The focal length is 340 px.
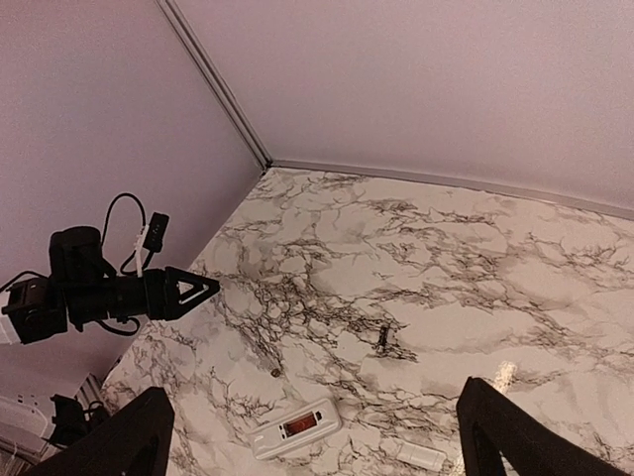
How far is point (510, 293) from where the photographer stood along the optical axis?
413mm

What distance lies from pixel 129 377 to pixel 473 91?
829 mm

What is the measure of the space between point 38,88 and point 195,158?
41.9 cm

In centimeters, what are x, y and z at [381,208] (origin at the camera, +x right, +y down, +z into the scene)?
(13.4, -5.0, 62.3)

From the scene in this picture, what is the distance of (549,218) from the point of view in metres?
0.452

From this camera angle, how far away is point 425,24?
0.413m

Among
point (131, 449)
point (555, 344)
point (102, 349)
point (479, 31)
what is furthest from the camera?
point (102, 349)

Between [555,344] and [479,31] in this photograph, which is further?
[479,31]

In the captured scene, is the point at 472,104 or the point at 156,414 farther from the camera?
the point at 472,104

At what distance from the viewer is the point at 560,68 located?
0.337 m

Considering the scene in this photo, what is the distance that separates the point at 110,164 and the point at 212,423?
553 millimetres

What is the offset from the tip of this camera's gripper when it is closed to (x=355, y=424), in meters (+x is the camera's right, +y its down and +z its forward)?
(0.057, 0.192, 0.298)

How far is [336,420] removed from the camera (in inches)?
15.41

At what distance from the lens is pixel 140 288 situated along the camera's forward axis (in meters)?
0.405

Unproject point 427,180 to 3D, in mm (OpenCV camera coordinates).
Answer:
(226, -104, 622)

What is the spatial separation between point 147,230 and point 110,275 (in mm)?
80

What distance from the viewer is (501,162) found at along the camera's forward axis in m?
0.519

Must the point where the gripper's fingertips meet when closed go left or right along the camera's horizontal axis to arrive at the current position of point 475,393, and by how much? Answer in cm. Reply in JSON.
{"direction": "right", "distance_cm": 4.7}

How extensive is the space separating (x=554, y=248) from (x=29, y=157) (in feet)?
3.059

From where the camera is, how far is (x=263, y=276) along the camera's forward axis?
63.7 cm

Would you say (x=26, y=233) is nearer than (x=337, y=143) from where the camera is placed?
Yes

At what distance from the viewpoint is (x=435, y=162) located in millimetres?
614

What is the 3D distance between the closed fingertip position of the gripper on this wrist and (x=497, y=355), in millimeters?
377

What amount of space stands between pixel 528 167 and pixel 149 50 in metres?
0.811

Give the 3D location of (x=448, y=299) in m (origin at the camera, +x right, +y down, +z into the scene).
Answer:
(0.197, 0.091, 0.452)

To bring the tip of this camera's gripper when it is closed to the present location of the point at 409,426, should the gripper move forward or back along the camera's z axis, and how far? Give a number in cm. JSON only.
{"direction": "forward", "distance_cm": 26.8}

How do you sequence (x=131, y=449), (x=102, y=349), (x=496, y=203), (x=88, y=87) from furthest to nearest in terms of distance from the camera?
1. (x=102, y=349)
2. (x=88, y=87)
3. (x=496, y=203)
4. (x=131, y=449)
